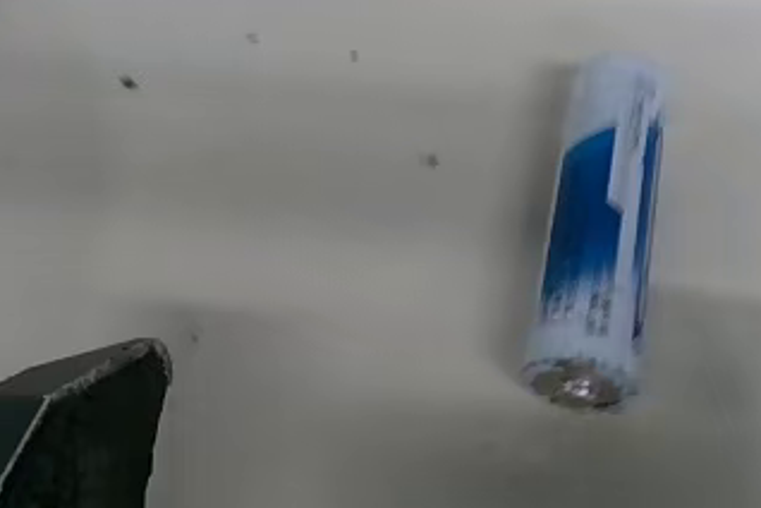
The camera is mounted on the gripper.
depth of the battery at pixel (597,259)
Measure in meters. 0.107m
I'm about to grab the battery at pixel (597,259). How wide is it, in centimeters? 1.2cm
